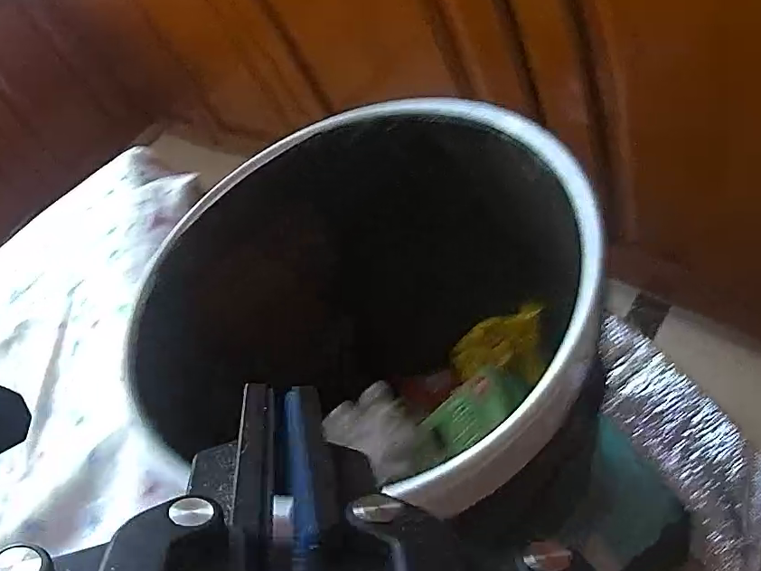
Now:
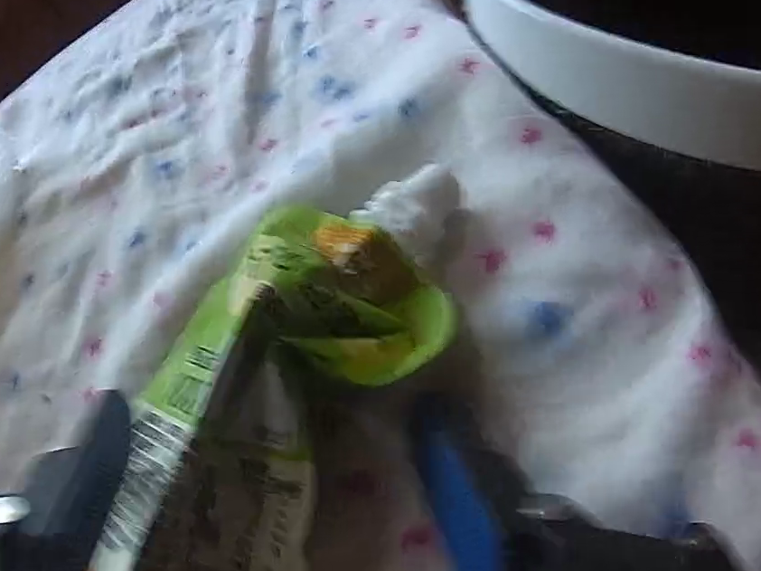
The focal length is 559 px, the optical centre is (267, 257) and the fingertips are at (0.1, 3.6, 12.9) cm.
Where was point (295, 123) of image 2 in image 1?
[57, 441]
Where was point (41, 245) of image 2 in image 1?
out of view
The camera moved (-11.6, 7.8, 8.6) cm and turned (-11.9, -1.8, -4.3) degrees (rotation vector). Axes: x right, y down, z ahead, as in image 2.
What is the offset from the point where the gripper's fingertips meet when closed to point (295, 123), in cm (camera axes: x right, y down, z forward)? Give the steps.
In image 1: (57, 441)
Lens distortion: too large to triangulate
Depth by eye ≈ 19.6 cm
Right of the camera = (x - centre x) · depth / focal length = (295 - 267) · 19.6 / 559 = 1.0 cm
Down from the camera = (y - centre y) · depth / focal length = (123 - 257) · 19.6 / 559 = -4.7 cm
From the fingertips = (right, down, depth) - fingertips = (1.0, -4.7, 19.6) - (0.1, 3.6, 12.9) = (0.9, -8.3, 6.7) cm
Would closing now pinch that exact spot? no
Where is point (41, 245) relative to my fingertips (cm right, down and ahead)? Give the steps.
In image 1: out of view, so can't triangulate
Depth by eye ≈ 24.1 cm
Right of the camera ≈ -10.4 cm
Down from the camera ≈ -0.5 cm
From the fingertips = (right, down, depth) - fingertips = (-10.4, -0.5, 24.1) - (0.1, 3.6, 12.9) = (-10.5, -4.1, 11.2) cm
Would closing now pinch that exact spot? no
